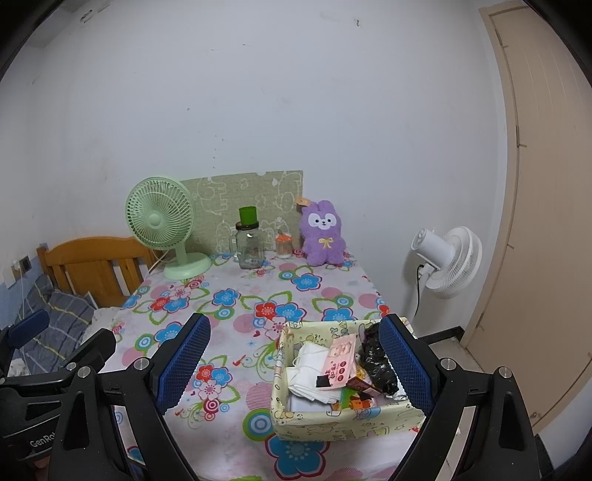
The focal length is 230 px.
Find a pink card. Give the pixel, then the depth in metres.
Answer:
(338, 361), 0.269 metres

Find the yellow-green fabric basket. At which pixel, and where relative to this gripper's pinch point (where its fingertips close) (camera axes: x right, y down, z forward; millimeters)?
(332,421), offset (39, 137, 58)

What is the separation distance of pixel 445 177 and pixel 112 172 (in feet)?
4.44

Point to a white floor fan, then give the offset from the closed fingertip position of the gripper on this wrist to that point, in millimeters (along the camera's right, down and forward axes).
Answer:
[450, 259], offset (558, -15, 550)

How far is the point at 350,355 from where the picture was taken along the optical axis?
271mm

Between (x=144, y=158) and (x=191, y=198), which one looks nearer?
(x=191, y=198)

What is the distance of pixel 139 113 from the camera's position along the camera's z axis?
574mm

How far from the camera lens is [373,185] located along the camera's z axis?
767mm

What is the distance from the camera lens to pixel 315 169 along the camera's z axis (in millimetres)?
733

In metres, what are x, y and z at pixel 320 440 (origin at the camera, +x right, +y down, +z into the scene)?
(0.034, 0.241, 0.220)

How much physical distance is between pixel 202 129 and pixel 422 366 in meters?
0.82

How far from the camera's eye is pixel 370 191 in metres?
0.78

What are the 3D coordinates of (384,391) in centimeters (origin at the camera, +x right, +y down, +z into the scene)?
(12.3, 18.9, 25.3)

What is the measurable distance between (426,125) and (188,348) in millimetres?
975

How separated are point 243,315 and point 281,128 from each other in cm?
58.3

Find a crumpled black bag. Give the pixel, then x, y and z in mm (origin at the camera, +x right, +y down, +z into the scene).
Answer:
(377, 366), at (112, 150, 263)

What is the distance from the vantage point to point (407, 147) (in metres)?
0.71

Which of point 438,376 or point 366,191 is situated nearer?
point 438,376

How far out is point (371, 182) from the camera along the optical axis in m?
0.76

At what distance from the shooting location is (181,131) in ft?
2.08
